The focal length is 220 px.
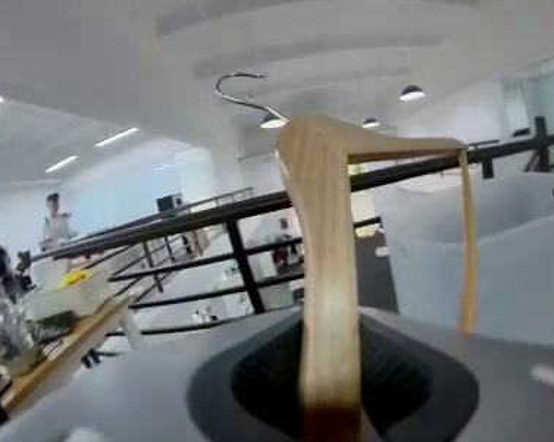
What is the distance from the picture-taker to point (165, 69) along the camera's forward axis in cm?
309.1

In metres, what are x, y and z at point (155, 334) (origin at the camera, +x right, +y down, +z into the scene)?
(-0.721, 0.658, 1.200)

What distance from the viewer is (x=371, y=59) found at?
4.022 meters

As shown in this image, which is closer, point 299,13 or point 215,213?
point 215,213

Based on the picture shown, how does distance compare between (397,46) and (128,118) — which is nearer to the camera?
(128,118)

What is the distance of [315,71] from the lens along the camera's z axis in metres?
4.438

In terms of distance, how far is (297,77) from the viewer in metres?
4.618

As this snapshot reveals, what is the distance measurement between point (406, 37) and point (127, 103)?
514.5 centimetres

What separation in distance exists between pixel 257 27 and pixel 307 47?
1.175 m

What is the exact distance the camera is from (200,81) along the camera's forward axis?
4.196 m

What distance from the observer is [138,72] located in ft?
8.109

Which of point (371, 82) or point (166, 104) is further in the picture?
point (371, 82)

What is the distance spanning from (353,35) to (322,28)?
2.305ft

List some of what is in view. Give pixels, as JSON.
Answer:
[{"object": "metal hook", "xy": [222, 94]}]

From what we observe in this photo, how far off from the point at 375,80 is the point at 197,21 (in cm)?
475.8

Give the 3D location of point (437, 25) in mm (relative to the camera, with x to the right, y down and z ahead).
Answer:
(3015, -3894, 2641)

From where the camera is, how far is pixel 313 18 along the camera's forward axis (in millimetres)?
2763

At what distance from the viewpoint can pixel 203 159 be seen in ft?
17.083
